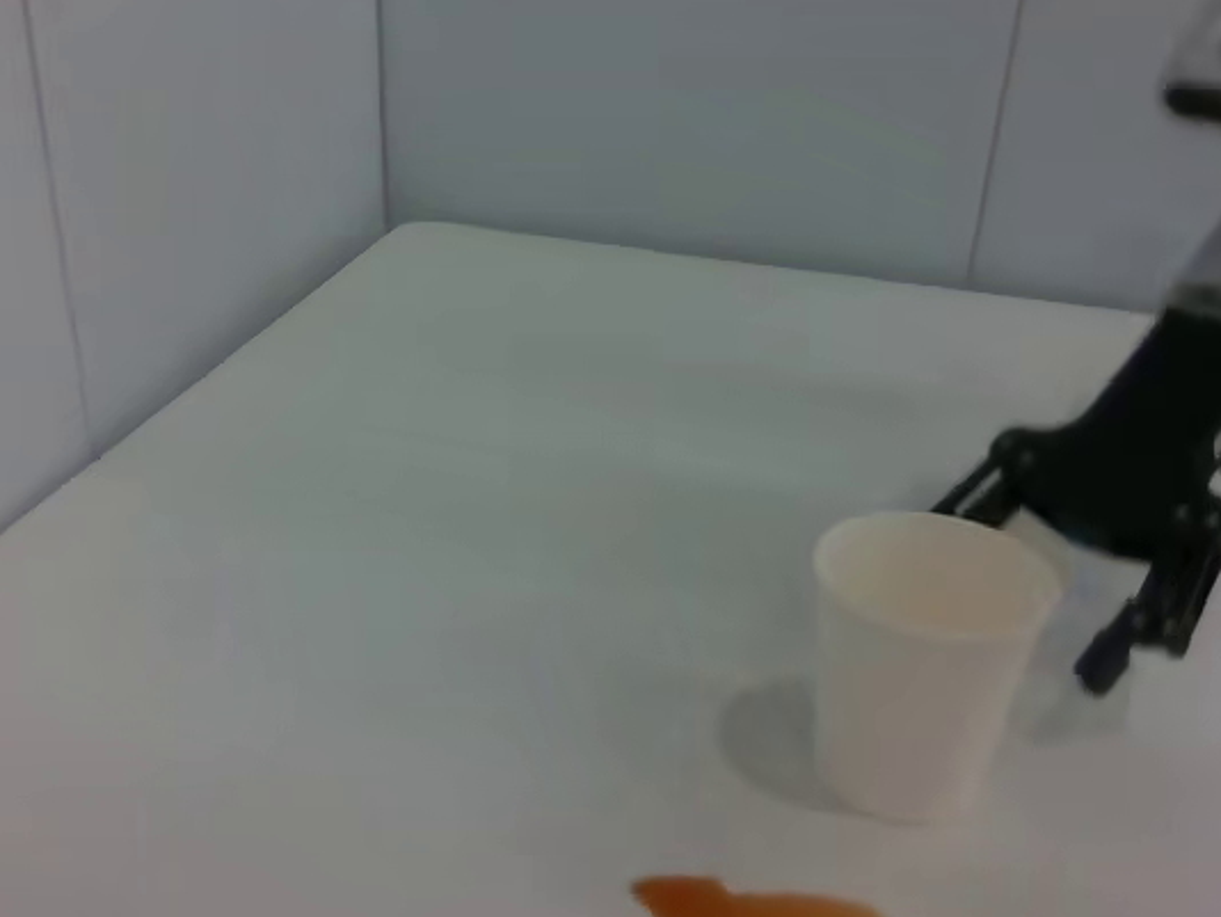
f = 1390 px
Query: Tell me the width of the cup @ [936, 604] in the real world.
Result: 6 cm
